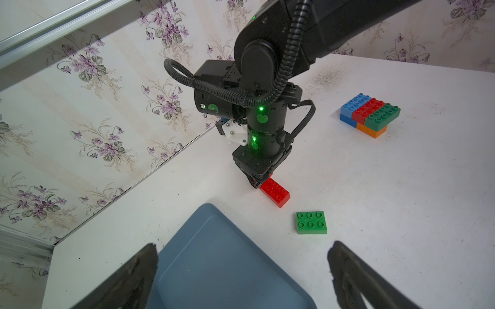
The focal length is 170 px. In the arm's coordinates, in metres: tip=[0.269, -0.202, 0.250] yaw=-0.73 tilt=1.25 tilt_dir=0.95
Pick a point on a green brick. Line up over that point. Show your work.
Green brick: pixel (312, 224)
Where the gripper would land: (295, 301)
Offset right in the picture ≈ 0.049 m
Offset up in the picture ≈ 0.095 m
Picture right, in the arm's axes = (cos(yaw), sin(yaw)) = (cos(-0.73), sin(-0.73)) = (0.745, -0.667)
Picture up, in the arm's axes = (-sin(yaw), cos(yaw)) = (0.667, 0.745)
Move = offset right × picture right + offset up × picture up = 0.049 × (0.745, -0.667) + 0.095 × (0.667, 0.745) = (0.100, 0.038) m
New position = tip + move = (0.269, -0.202) + (0.100, 0.038) = (0.369, -0.164) m
Distance to move = √(0.100² + 0.038²) = 0.107 m
Lined up before the move (within 0.02 m)? 0.107 ≥ 0.02, so no
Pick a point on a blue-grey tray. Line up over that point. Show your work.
Blue-grey tray: pixel (215, 272)
Where the gripper would land: (295, 301)
Offset right in the picture ≈ -0.138 m
Offset up in the picture ≈ 0.044 m
Picture right, in the arm's axes = (cos(yaw), sin(yaw)) = (cos(-0.73), sin(-0.73)) = (0.745, -0.667)
Picture up, in the arm's axes = (-sin(yaw), cos(yaw)) = (0.667, 0.745)
Move = offset right × picture right + offset up × picture up = -0.138 × (0.745, -0.667) + 0.044 × (0.667, 0.745) = (-0.073, 0.125) m
New position = tip + move = (0.269, -0.202) + (-0.073, 0.125) = (0.196, -0.077) m
Distance to move = √((-0.073)² + 0.125²) = 0.145 m
Lined up before the move (within 0.02 m)? 0.145 ≥ 0.02, so no
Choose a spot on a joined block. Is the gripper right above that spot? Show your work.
Joined block: pixel (373, 104)
Where the gripper would land: (295, 301)
Offset right in the picture ≈ 0.247 m
Offset up in the picture ≈ 0.318 m
Picture right, in the arm's axes = (cos(yaw), sin(yaw)) = (cos(-0.73), sin(-0.73)) = (0.745, -0.667)
Picture up, in the arm's axes = (-sin(yaw), cos(yaw)) = (0.667, 0.745)
Move = offset right × picture right + offset up × picture up = 0.247 × (0.745, -0.667) + 0.318 × (0.667, 0.745) = (0.396, 0.072) m
New position = tip + move = (0.269, -0.202) + (0.396, 0.072) = (0.665, -0.130) m
Distance to move = √(0.396² + 0.072²) = 0.402 m
Lined up (within 0.02 m)? 0.402 ≥ 0.02, so no
